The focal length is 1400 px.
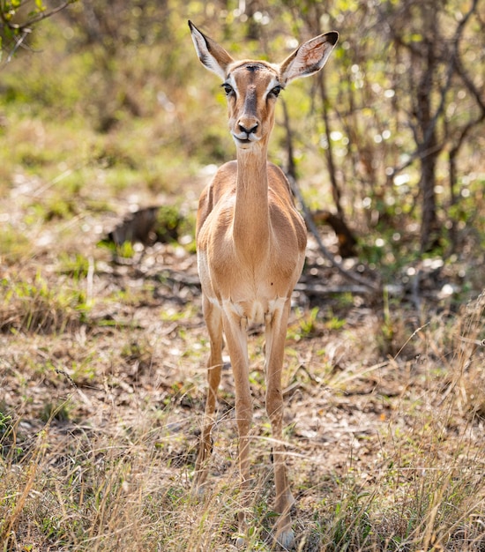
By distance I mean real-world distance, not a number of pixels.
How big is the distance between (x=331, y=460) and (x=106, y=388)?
2224 millimetres

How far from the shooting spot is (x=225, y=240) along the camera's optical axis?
718 centimetres

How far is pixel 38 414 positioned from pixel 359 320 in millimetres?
4130

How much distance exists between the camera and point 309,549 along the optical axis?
6.52m

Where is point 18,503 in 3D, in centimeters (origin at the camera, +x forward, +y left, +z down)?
(568, 91, 92)

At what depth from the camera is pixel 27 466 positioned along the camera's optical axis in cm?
618

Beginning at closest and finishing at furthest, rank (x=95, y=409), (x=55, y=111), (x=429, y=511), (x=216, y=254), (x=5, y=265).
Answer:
1. (x=429, y=511)
2. (x=216, y=254)
3. (x=95, y=409)
4. (x=5, y=265)
5. (x=55, y=111)

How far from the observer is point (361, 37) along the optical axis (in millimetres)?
12406

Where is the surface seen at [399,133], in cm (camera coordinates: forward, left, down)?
(1424, -159, -144)

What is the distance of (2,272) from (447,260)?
424 centimetres

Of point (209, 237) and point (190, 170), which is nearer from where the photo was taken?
point (209, 237)

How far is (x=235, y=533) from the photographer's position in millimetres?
6406

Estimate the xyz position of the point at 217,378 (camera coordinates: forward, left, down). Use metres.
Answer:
(8.43, 0.15, 0.62)

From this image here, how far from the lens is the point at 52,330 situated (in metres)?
10.4

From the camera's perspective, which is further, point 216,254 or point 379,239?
point 379,239

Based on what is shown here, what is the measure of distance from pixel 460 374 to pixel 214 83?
15131 mm

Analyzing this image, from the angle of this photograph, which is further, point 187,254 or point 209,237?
point 187,254

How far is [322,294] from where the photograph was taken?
12.7 meters

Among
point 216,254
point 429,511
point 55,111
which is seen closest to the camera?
point 429,511

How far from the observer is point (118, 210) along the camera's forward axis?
611 inches

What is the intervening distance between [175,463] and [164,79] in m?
17.7

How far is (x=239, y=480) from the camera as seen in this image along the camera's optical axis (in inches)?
263

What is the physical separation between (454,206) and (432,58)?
1536 mm
